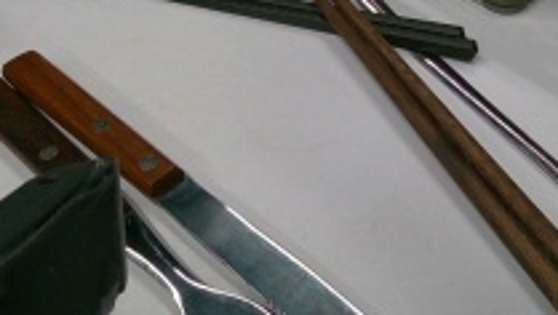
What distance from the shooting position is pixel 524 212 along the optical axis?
0.159 metres

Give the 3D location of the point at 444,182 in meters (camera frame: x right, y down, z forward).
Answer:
(0.053, 0.008, 0.180)

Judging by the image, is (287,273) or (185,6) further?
(185,6)

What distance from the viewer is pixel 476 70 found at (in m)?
0.211

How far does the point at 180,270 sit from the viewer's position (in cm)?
17.1

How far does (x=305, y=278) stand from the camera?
165mm

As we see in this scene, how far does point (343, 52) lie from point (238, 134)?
0.185ft

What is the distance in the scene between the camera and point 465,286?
0.156m

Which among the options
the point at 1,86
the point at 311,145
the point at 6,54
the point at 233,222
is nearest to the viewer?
the point at 233,222

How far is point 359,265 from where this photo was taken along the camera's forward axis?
0.166 metres

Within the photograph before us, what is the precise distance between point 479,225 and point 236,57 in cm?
12.0

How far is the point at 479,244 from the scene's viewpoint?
16.4 cm

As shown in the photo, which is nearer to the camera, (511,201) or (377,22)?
(511,201)

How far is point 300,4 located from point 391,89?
0.067 meters

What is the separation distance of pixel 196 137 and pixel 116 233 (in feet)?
0.415

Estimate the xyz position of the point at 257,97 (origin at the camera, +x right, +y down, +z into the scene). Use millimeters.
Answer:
(-7, -23, 219)

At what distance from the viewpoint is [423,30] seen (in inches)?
8.66

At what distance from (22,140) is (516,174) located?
16.4cm

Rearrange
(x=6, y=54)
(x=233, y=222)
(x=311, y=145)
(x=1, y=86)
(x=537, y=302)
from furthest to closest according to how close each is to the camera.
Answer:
1. (x=6, y=54)
2. (x=1, y=86)
3. (x=311, y=145)
4. (x=233, y=222)
5. (x=537, y=302)

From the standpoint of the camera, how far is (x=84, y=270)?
7.8 centimetres

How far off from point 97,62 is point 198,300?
12.5 centimetres

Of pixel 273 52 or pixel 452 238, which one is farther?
pixel 273 52

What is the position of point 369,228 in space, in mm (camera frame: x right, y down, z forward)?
(28, 21, 174)
